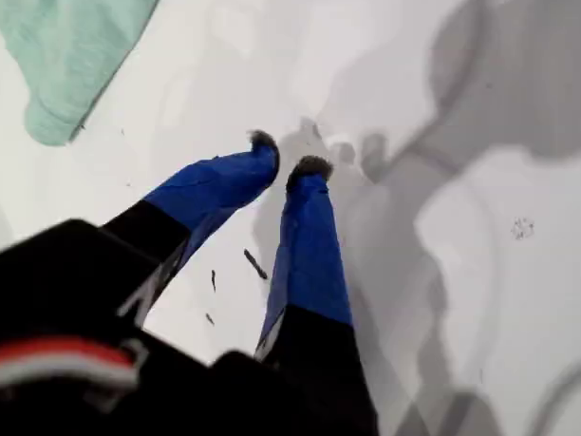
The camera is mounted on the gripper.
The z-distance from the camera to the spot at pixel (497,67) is 16.4 cm.
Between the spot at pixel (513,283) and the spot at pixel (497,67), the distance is 7.6 cm.
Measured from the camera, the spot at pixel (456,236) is 17.6 cm away.
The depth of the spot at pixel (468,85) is 17.0 cm.
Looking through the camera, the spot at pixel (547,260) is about 16.1 cm away.
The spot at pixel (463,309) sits 17.7 cm from the camera.
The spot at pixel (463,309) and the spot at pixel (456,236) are 2.8 cm apart.
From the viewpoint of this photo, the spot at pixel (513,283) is 16.7 cm away.
